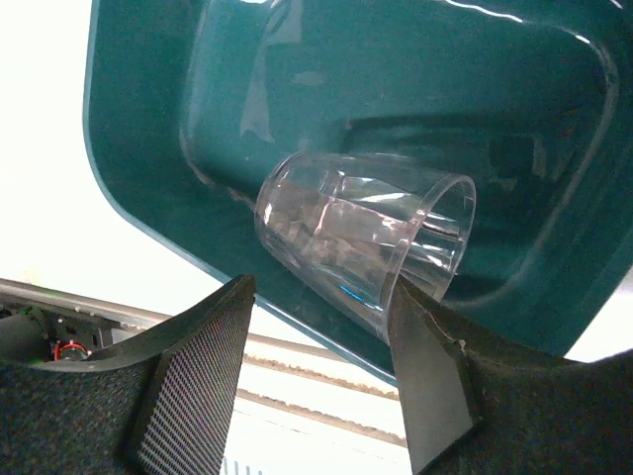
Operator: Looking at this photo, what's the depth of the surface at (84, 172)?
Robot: 12.6 inches
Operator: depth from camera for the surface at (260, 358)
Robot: 10.5 inches
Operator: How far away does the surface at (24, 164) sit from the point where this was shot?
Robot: 14.3 inches
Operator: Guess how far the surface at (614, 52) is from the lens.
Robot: 5.6 inches
